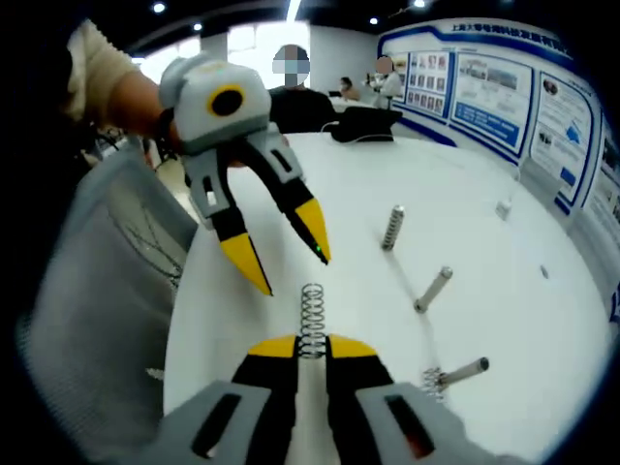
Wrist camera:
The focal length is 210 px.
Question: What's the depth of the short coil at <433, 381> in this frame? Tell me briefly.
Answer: The camera sees the short coil at <433, 381> at a depth of 121 mm.

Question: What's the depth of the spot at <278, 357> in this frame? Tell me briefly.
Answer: The camera sees the spot at <278, 357> at a depth of 76 mm.

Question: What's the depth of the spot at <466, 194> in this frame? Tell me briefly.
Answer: The camera sees the spot at <466, 194> at a depth of 369 mm.

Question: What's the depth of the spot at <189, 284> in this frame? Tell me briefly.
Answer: The camera sees the spot at <189, 284> at a depth of 191 mm.

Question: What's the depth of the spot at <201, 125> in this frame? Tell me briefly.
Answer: The camera sees the spot at <201, 125> at a depth of 112 mm.

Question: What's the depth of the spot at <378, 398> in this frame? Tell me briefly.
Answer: The camera sees the spot at <378, 398> at a depth of 48 mm.

